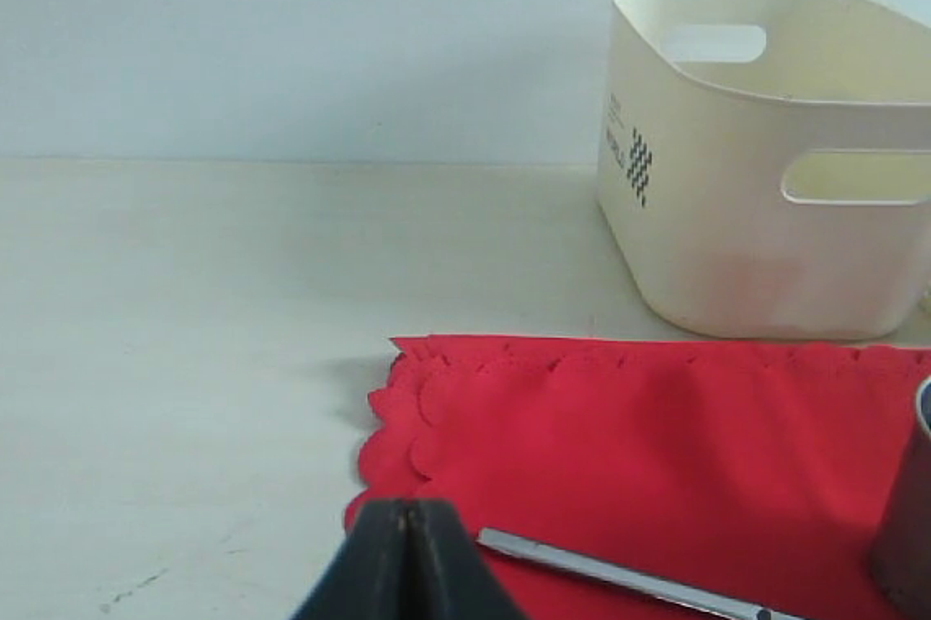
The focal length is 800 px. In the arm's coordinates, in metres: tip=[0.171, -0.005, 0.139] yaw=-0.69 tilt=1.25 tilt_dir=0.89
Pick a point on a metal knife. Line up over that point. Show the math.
Metal knife: pixel (670, 596)
Spot straight below the gripper: below the picture
Gap right in the picture ~ 0.098 m
Gap up in the picture ~ 0.106 m
Picture right, in the arm's axes = (cos(yaw), sin(yaw)) = (cos(-0.69), sin(-0.69)) = (0.771, -0.637)
Picture up, in the arm's axes = (-sin(yaw), cos(yaw)) = (0.637, 0.771)
Move = gap right * picture right + gap up * picture up = 0.098 * (0.771, -0.637) + 0.106 * (0.637, 0.771) = (0.143, 0.019) m
New position = tip + move = (0.171, -0.005) + (0.143, 0.019) = (0.314, 0.014) m
Length of the move = sqrt(0.143**2 + 0.019**2) = 0.144 m
Lined up before the move (within 0.02 m)? 0.144 >= 0.02, so no
